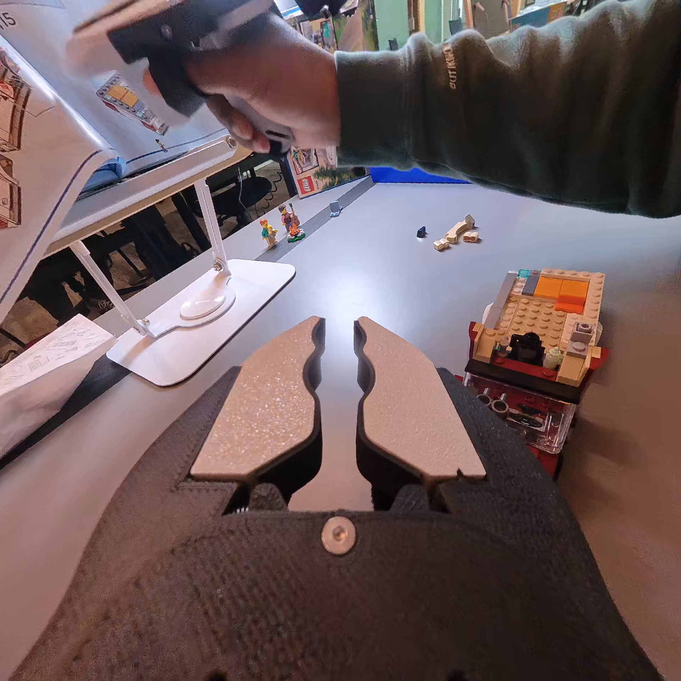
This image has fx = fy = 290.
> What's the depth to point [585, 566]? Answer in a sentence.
From where the picture was taken, point [585, 566] is about 5.0 centimetres away.
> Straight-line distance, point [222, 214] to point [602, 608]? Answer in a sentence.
As the crow flies, point [222, 214] to point [602, 608] is 251.1 centimetres.
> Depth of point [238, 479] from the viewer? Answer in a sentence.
The camera sees point [238, 479] at a depth of 6.2 centimetres.
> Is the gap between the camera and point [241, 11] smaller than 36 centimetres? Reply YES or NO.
YES
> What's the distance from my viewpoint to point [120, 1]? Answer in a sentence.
Point [120, 1] is at a depth of 17.8 centimetres.
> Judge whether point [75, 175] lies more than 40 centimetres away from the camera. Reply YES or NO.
NO
